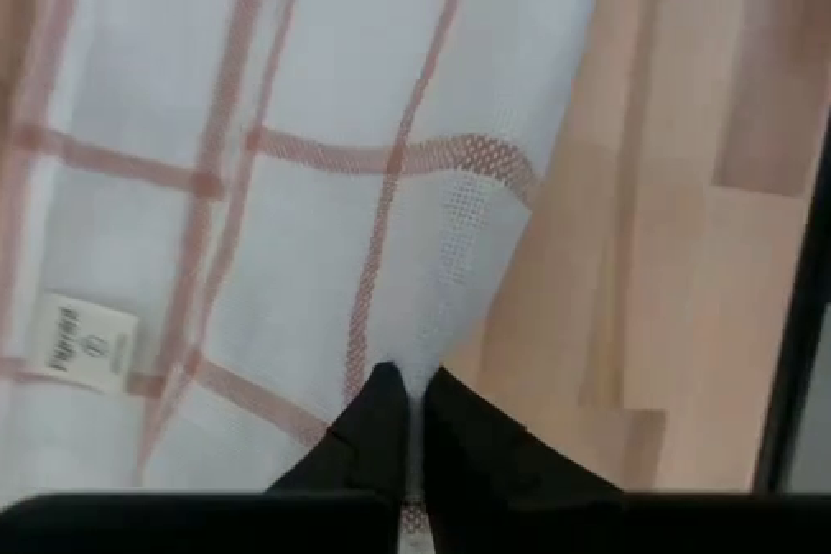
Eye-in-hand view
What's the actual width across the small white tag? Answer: 3.0 centimetres
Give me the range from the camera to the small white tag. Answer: 16.2 centimetres
